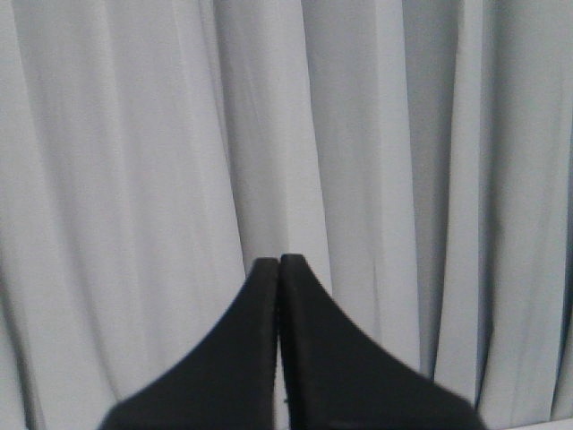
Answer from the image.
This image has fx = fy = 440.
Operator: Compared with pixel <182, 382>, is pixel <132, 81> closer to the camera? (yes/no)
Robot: No
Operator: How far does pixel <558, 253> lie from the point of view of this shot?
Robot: 56.2 cm
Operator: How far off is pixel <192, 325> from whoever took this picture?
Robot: 51.6 cm
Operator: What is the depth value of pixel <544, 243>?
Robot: 55.7 cm
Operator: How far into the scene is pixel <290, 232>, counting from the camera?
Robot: 50.5 cm
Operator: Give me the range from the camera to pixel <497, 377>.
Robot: 60.9 cm
